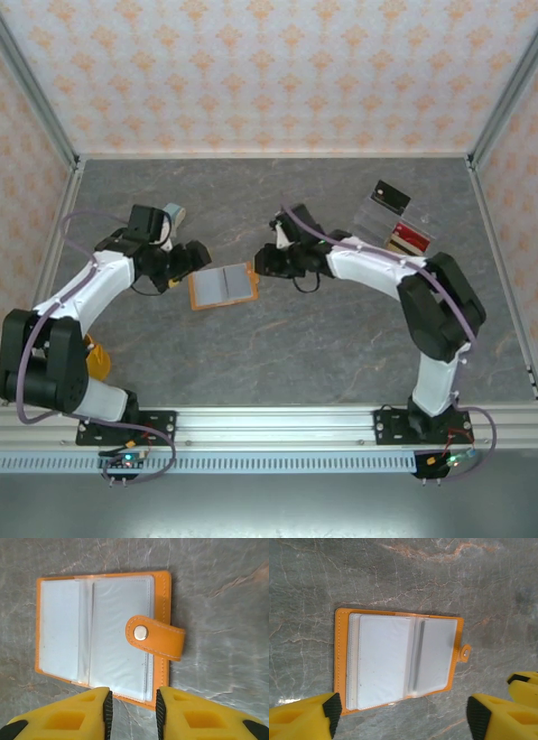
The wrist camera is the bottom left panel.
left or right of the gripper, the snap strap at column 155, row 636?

right

